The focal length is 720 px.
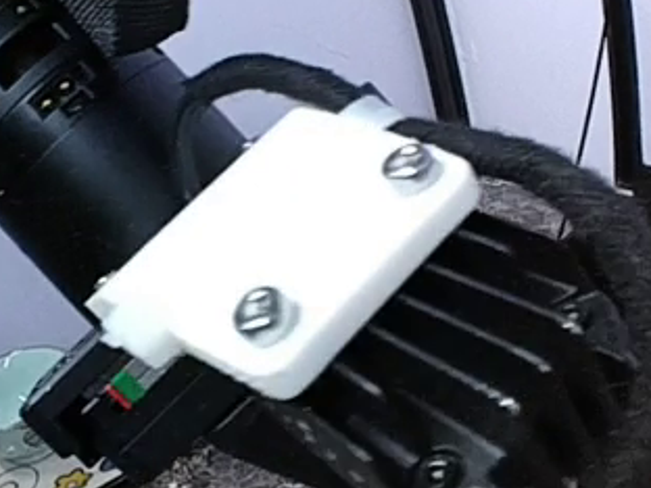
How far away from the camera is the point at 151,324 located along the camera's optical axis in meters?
0.094

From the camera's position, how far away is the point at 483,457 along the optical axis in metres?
0.069

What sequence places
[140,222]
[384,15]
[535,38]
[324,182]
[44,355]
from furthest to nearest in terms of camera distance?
[384,15]
[535,38]
[44,355]
[140,222]
[324,182]

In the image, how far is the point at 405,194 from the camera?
8.6 centimetres

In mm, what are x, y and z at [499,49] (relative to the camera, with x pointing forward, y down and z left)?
(789, -222, -203)

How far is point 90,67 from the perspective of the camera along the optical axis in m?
0.136

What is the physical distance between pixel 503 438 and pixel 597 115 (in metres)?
0.718

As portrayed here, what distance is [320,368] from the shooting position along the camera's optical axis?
0.078m

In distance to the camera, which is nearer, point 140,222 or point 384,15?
point 140,222

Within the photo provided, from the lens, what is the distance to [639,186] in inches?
21.34

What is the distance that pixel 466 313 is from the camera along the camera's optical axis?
0.077 m

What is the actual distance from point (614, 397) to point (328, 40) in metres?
0.752

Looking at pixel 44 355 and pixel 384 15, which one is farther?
pixel 384 15

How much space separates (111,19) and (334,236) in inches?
3.06

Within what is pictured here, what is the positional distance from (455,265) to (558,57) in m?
0.712

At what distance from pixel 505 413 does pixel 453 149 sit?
3.9 centimetres

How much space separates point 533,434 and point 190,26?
67.4 centimetres

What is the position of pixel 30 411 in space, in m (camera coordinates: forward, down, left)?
(0.124, 0.032, 0.055)

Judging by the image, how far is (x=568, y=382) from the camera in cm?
6.8

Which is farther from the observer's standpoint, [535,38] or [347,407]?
[535,38]

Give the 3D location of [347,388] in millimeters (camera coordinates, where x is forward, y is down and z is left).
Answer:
(81, 17, -3)

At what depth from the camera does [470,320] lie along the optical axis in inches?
2.99

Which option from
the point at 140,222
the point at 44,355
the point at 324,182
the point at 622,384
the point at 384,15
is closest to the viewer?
the point at 622,384
